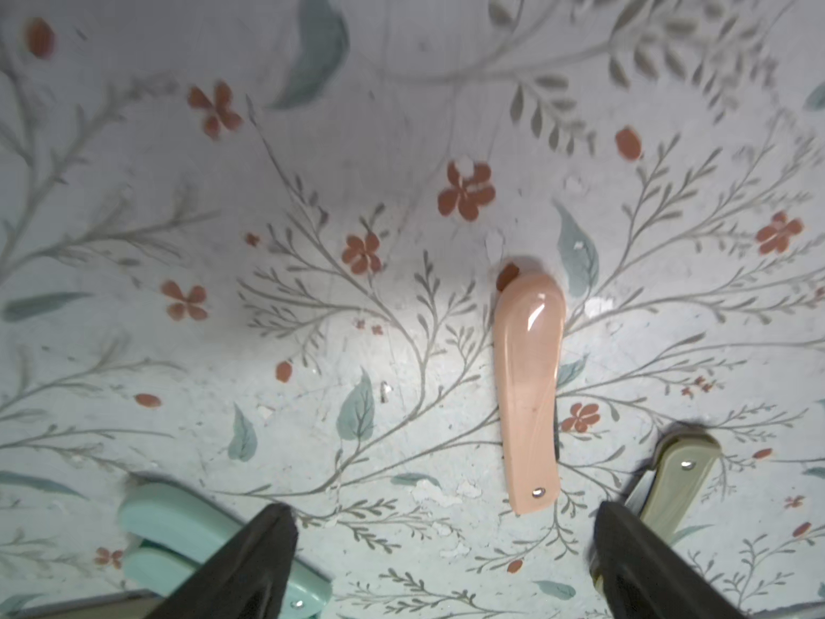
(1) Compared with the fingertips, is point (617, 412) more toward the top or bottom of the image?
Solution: Top.
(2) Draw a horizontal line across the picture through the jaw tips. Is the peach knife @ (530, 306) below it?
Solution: No.
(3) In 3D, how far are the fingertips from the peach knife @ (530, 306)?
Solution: 0.065 m.
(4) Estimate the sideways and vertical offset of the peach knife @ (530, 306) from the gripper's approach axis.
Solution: Right 0.025 m and up 0.038 m.
